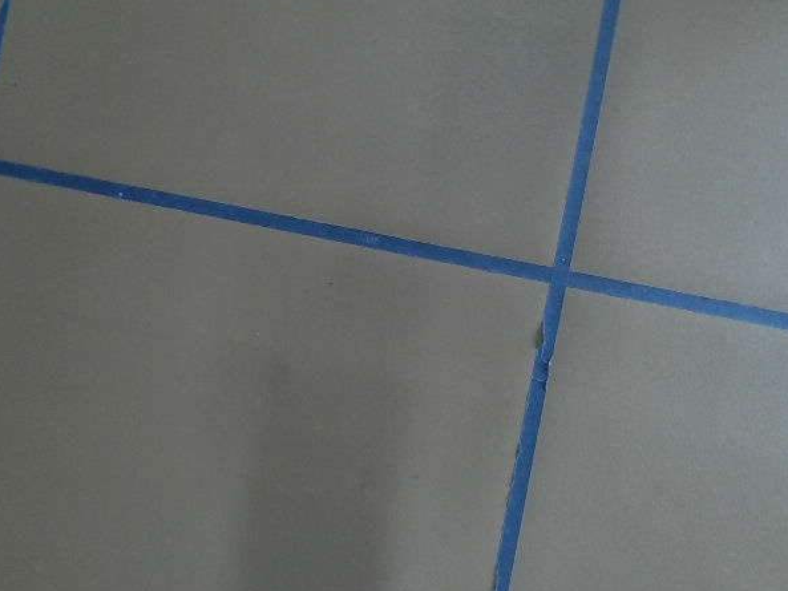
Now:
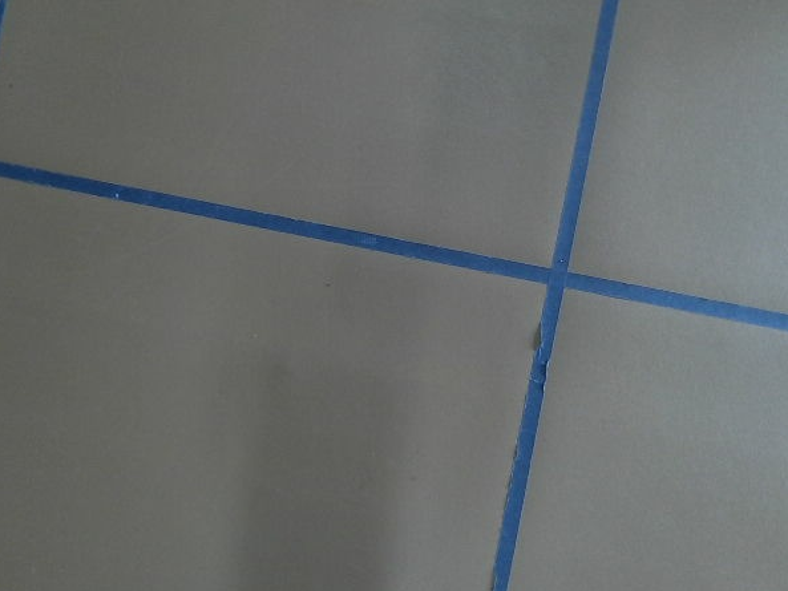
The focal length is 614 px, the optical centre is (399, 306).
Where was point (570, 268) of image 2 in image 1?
[572, 268]
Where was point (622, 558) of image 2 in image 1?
[624, 556]
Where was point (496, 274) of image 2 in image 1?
[498, 273]
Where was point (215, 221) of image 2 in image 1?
[219, 220]
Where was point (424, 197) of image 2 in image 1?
[427, 196]
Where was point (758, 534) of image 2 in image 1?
[759, 532]
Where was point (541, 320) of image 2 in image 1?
[543, 319]
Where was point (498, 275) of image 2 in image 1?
[501, 274]
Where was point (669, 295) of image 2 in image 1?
[670, 294]
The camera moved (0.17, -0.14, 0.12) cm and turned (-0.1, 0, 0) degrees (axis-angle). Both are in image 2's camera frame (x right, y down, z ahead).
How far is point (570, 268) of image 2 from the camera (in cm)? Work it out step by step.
Same point in image 1: (572, 268)
Lens distortion: small
With the camera's turn undone = (572, 268) rotated by (0.1, 0, 0) degrees = (572, 267)
Disparity in x = 572 − 570 = 2 px, too small to triangulate
Depth by eye ≈ 38.1 cm
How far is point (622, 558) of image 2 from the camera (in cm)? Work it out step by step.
Same point in image 1: (624, 556)
Lens distortion: small
With the camera's turn undone = (624, 556) rotated by (0.1, 0, 0) degrees = (624, 555)
Disparity in y = 555 − 558 = -3 px, too small to triangulate
Depth by eye ≈ 36.5 cm
